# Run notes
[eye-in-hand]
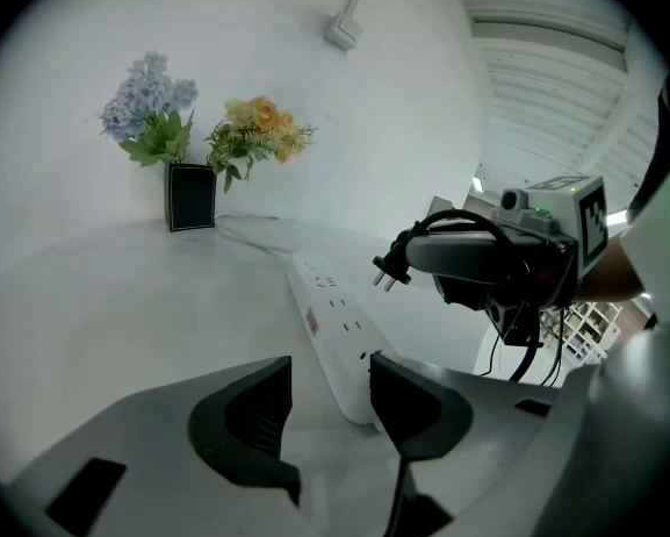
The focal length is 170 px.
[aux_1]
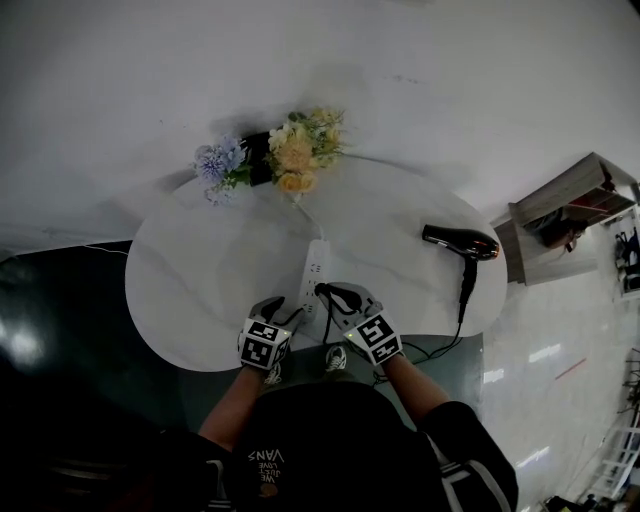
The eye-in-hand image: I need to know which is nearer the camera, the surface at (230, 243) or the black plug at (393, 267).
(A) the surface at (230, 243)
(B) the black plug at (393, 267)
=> B
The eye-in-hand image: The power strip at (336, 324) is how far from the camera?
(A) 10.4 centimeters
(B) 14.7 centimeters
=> B
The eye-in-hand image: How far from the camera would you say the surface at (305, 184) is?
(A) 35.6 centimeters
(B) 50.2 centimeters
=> B
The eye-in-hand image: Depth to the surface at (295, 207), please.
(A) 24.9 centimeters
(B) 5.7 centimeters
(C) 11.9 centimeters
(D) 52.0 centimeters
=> D
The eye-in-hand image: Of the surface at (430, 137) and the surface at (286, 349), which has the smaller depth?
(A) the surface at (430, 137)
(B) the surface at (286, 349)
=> B
